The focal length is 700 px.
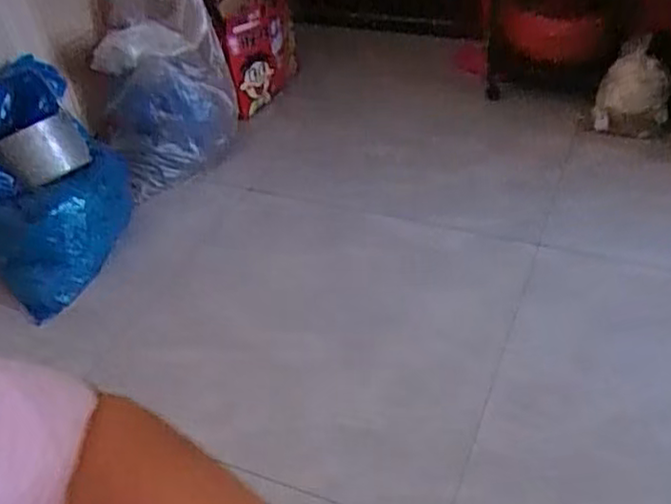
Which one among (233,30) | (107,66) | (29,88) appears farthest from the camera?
(233,30)

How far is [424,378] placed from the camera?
152.4 centimetres

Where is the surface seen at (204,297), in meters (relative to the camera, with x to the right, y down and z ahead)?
(-0.339, 0.118, 1.802)

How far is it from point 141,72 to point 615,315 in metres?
1.337

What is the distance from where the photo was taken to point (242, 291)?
1.793 meters

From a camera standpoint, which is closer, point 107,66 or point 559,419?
point 559,419

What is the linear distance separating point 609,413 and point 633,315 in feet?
0.959

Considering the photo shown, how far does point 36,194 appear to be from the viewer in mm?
1640

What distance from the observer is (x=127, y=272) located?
6.066ft

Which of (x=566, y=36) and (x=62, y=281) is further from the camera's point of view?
(x=566, y=36)

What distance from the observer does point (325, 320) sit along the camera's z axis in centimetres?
161.4

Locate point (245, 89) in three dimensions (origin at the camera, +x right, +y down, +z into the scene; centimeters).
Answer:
(-29.4, -53.0, 227.9)

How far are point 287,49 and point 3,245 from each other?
1080 millimetres

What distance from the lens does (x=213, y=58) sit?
1883 millimetres

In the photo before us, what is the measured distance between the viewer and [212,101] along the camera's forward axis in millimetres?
1941

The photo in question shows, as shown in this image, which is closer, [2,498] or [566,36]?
[2,498]

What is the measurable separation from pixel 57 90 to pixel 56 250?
375 millimetres

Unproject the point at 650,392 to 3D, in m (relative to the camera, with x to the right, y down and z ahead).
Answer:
(0.660, 0.293, 1.446)

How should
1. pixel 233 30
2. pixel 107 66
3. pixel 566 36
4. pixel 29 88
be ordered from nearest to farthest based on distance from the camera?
1. pixel 29 88
2. pixel 107 66
3. pixel 233 30
4. pixel 566 36

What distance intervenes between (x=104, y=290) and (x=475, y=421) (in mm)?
983

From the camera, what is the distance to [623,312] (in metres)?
1.615

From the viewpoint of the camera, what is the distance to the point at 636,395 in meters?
1.442

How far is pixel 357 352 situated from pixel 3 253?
0.863m
